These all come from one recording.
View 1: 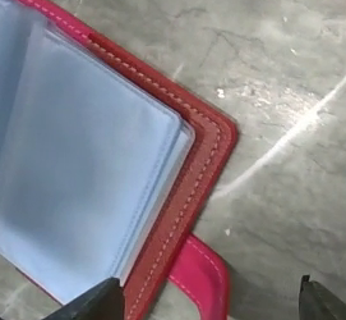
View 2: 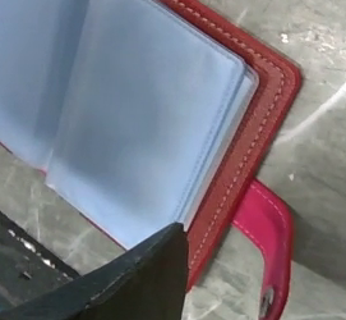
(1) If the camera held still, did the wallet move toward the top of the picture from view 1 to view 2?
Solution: yes
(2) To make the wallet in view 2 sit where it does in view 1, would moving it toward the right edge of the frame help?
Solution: no
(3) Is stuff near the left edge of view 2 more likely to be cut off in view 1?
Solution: yes
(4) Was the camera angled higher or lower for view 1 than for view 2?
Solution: higher
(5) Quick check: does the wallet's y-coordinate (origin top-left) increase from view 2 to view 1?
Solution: yes
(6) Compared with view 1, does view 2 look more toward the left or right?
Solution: left
